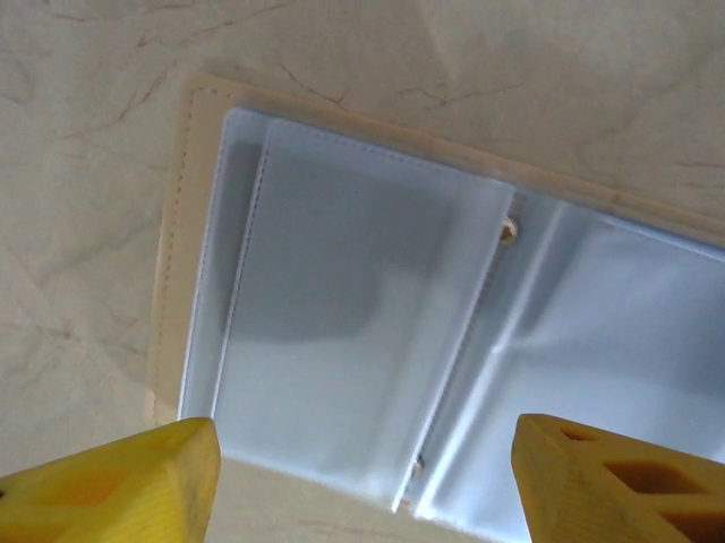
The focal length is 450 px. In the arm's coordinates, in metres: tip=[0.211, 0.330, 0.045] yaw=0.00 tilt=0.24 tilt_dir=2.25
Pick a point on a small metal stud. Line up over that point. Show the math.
Small metal stud: at (510, 230)
Going straight down, the gripper lands at: (377, 382)
Gap right in the image ~ 0.030 m
Gap up in the image ~ 0.040 m
Image right, in the arm's axes = (cos(yaw), sin(yaw)) = (cos(0.00), sin(0.00)) = (1.000, 0.000)
Image up, in the arm's axes = (-sin(yaw), cos(yaw)) = (0.000, 1.000)
Move = gap right * image right + gap up * image up = 0.030 * (1.000, 0.000) + 0.040 * (0.000, 1.000) = (0.030, 0.040) m
New position = tip + move = (0.211, 0.330) + (0.030, 0.040) = (0.241, 0.370) m
Length of the move = sqrt(0.030**2 + 0.040**2) = 0.050 m
Lined up before moving (within 0.02 m)? 0.050 >= 0.02, so no
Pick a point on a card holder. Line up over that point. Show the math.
Card holder: at (363, 328)
Going straight down, the gripper lands at: (377, 382)
Gap right in the image ~ -0.004 m
Gap up in the image ~ 0.015 m
Image right, in the arm's axes = (cos(yaw), sin(yaw)) = (cos(0.00), sin(0.00)) = (1.000, 0.000)
Image up, in the arm's axes = (-sin(yaw), cos(yaw)) = (0.000, 1.000)
Move = gap right * image right + gap up * image up = -0.004 * (1.000, 0.000) + 0.015 * (0.000, 1.000) = (-0.004, 0.015) m
New position = tip + move = (0.211, 0.330) + (-0.004, 0.015) = (0.207, 0.345) m
Length of the move = sqrt((-0.004)**2 + 0.015**2) = 0.016 m
Lined up before moving (within 0.02 m)? 0.016 < 0.02, so yes
